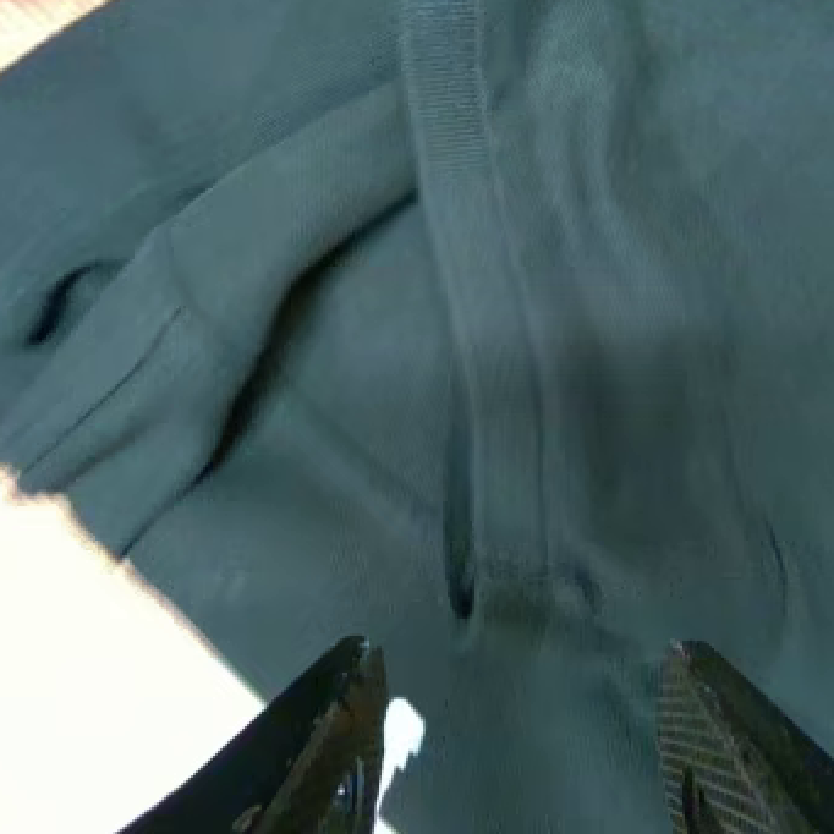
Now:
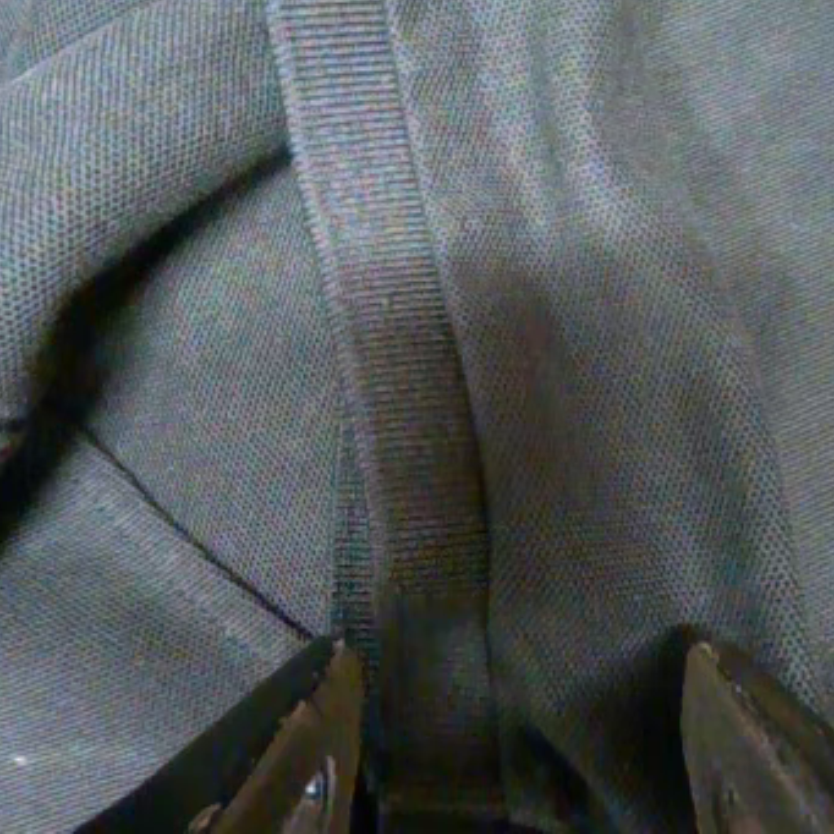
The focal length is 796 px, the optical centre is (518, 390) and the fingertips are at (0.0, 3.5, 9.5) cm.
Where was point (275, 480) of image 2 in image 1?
[408, 409]
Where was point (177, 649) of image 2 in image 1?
[345, 513]
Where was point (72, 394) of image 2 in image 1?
[274, 349]
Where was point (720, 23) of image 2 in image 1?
[696, 106]
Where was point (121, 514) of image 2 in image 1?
[308, 429]
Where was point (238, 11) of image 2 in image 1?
[391, 109]
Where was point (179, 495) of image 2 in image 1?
[345, 418]
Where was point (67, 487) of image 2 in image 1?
[273, 411]
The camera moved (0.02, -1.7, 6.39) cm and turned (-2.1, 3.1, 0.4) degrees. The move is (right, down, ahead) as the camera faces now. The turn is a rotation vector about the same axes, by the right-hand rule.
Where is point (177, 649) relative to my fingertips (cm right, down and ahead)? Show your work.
Same point in image 1: (345, 513)
Lens distortion: small
Without the rotation = (345, 513) rotated by (2.1, -3.1, -0.4) degrees = (301, 486)
Parallax in y = 486 - 649 = -163 px
Pixels from centre = 486 - 390 = 96 px
Depth = (focal length · move down - pixels from centre · move ahead) / parallax = (796 · (-1.7) - 96 · 6.39) / (-163) = (-1353.2 - 613.44) / (-163) = -1966.64 / (-163) = 12.1 cm
Right of the camera = (x - centre x) · depth / focal length = (177 - 518) · 12.1 / 796 = -5.2 cm
Down from the camera = (y - centre y) · depth / focal length = (649 - 390) · 12.1 / 796 = 3.9 cm
Offset = (right, down, depth) - fingertips = (-5.2, 3.9, 12.1) - (0.0, 3.5, 9.5) = (-5.2, 0.4, 2.6) cm
Would closing now pinch that exact spot? no
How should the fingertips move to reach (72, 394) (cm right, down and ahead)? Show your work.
Same point in image 1: (274, 349)
Lens distortion: small
Without the rotation = (274, 349) rotated by (2.1, -3.1, -0.4) degrees = (225, 321)
Parallax in x = 225 - 72 = 153 px
Pixels from centre = 225 - 518 = -293 px
Depth = (focal length · move right - pixels from centre · move ahead) / parallax = (796 · 0.02 - (-293) · 6.39) / 153 = (15.92 - (-1872.27)) / 153 = 1888.19 / 153 = 12.3 cm
Right of the camera = (x - centre x) · depth / focal length = (72 - 518) · 12.3 / 796 = -6.9 cm
Down from the camera = (y - centre y) · depth / focal length = (394 - 390) · 12.3 / 796 = 0.1 cm
Offset = (right, down, depth) - fingertips = (-6.9, 0.1, 12.3) - (0.0, 3.5, 9.5) = (-6.9, -3.4, 2.8) cm
Would closing now pinch that exact spot? no
